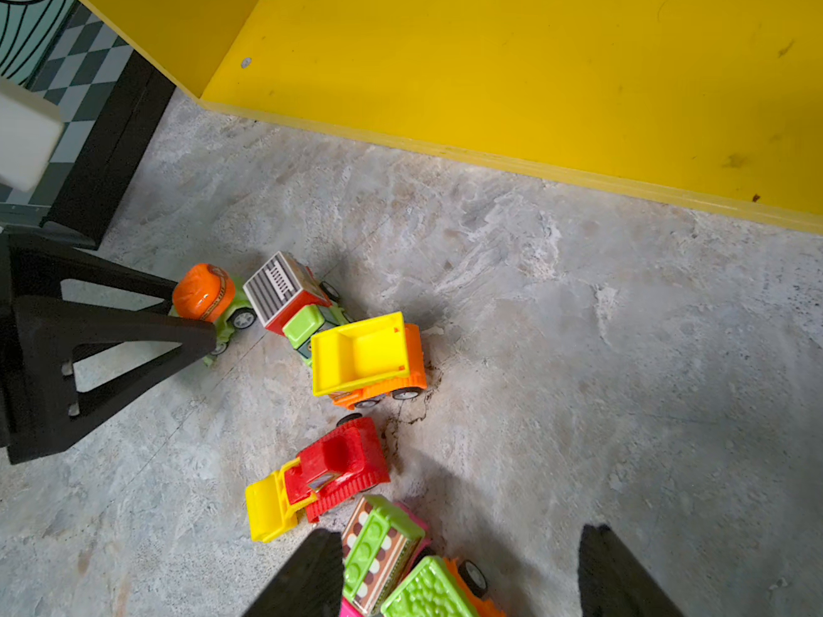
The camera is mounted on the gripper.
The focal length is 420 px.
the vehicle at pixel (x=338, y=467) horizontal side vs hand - Left
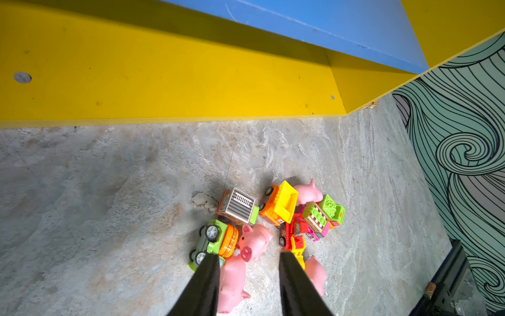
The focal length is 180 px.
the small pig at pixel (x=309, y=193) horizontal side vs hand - Right
